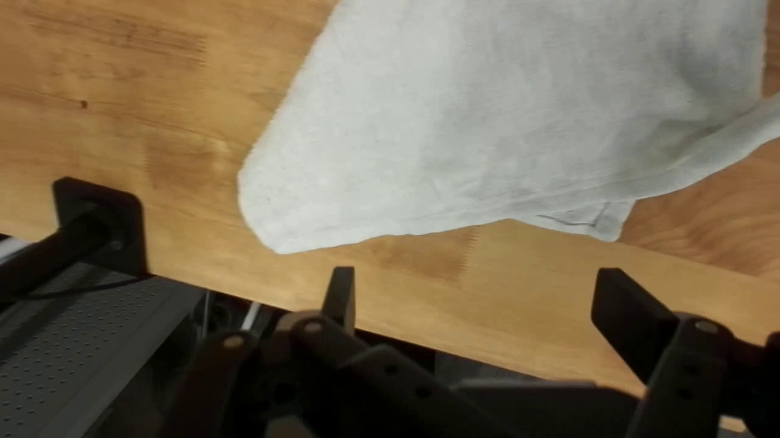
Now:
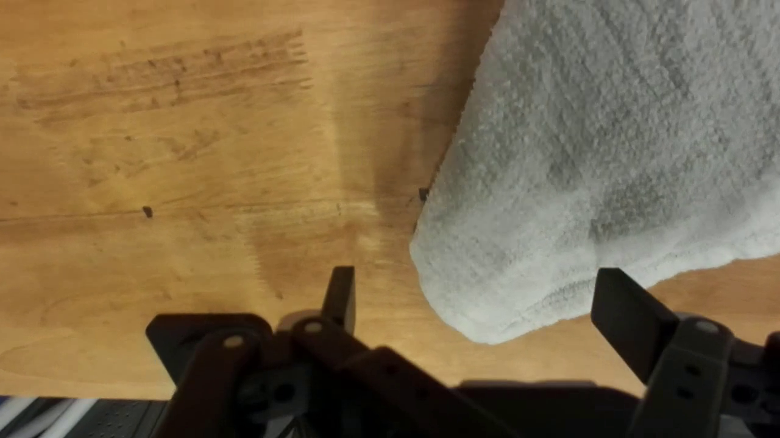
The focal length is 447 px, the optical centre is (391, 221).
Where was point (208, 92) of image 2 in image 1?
[146, 48]
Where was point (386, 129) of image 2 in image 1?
[242, 103]
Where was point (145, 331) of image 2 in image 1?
[51, 185]
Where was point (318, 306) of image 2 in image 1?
[178, 201]
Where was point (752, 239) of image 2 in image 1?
[416, 225]
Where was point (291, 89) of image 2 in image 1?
[194, 63]
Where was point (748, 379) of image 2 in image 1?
on the gripper
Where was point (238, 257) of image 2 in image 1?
[134, 152]
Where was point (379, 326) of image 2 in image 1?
[214, 226]
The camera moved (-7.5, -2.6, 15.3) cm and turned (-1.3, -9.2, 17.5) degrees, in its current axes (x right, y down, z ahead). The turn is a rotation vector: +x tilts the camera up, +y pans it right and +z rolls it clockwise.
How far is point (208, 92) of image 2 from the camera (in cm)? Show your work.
In image 1: (146, 48)
Lens distortion: small
Corrected for the turn = (146, 48) rotated by (1.3, 9.2, -17.5) degrees = (192, 116)
Parallax in y = 116 - 92 = 24 px
Pixels from centre = 116 - 221 = -105 px
Depth = (focal length · move down - pixels from centre · move ahead) / parallax = (447 · (-2.6) - (-105) · 15.3) / 24 = (-1162.2 - (-1606.5)) / 24 = 444.3 / 24 = 18.5 cm
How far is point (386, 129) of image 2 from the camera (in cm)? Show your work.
In image 1: (242, 103)
Lens distortion: small
Corrected for the turn = (242, 103) rotated by (1.3, 9.2, -17.5) degrees = (288, 136)
Parallax in x = 288 - 386 = -98 px
Pixels from centre = 288 - 391 = -103 px
Depth = (focal length · move right - pixels from centre · move ahead) / parallax = (447 · (-7.5) - (-103) · 15.3) / (-98) = (-3352.5 - (-1575.9)) / (-98) = -1776.6 / (-98) = 18.1 cm
